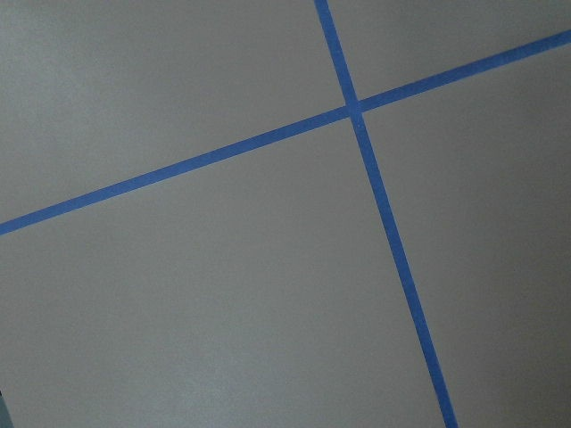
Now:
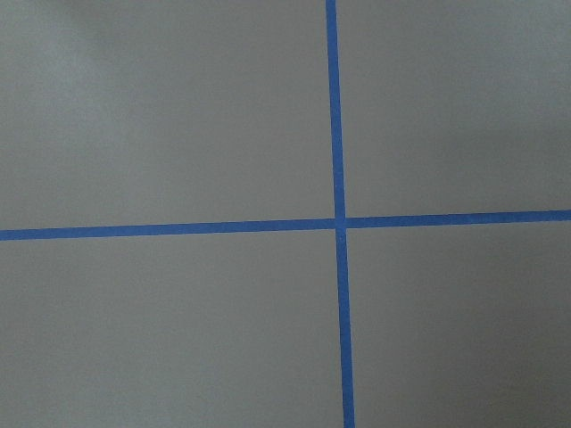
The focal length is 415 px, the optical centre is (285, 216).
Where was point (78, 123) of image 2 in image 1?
[39, 85]
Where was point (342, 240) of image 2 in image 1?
[360, 127]
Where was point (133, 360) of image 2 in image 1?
[180, 313]
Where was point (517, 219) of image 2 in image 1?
[555, 44]
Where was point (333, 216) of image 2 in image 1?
[344, 103]
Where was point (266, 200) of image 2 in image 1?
[265, 107]
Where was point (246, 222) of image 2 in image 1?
[251, 138]
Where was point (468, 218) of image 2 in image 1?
[497, 59]
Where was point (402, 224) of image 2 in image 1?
[424, 88]
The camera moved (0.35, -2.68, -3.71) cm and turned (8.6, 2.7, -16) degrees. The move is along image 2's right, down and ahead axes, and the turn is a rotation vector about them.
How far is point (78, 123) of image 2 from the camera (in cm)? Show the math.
In image 1: (39, 85)
Lens distortion: small
With the camera's turn undone = (39, 85) rotated by (-8.6, -2.7, 16) degrees = (61, 84)
Disparity in y = 84 - 123 = -39 px
Pixels from centre = 84 - 216 = -132 px
Depth = (focal length * move down - pixels from centre * move ahead) / disparity = (415 * (-2.68) - (-132) * (-3.71)) / (-39) = (-1112.2 - 489.72) / (-39) = -1601.92 / (-39) = 41.1 cm
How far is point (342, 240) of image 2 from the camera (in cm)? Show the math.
In image 1: (360, 127)
Lens distortion: small
With the camera's turn undone = (360, 127) rotated by (-8.6, -2.7, 16) degrees = (352, 211)
Disparity in y = 211 - 240 = -29 px
Pixels from centre = 211 - 216 = -5 px
Depth = (focal length * move down - pixels from centre * move ahead) / disparity = (415 * (-2.68) - (-5) * (-3.71)) / (-29) = (-1112.2 - 18.55) / (-29) = -1130.75 / (-29) = 39.0 cm
